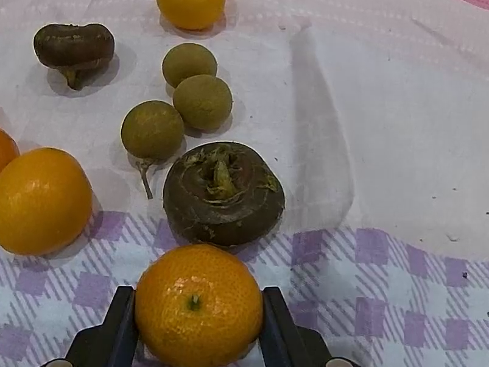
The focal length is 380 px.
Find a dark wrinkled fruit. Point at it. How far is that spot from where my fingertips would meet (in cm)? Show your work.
Where the fingertips would meet: at (200, 305), depth: about 12.9 cm
Dark wrinkled fruit: at (221, 196), depth: about 12.2 cm
Ahead = object depth - fingertip depth = 12.2 - 12.9 = -0.7 cm
Right of the fingertips: about 0.7 cm
Down from the fingertips: about -3.8 cm
Straight-line distance = sqrt(ahead^2 + right^2 + down^2) = sqrt((-0.7)^2 + 0.7^2 + (-3.8)^2) = 3.9 cm
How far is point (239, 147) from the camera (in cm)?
13.6
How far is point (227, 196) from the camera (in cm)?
12.2
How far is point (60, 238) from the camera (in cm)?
12.4
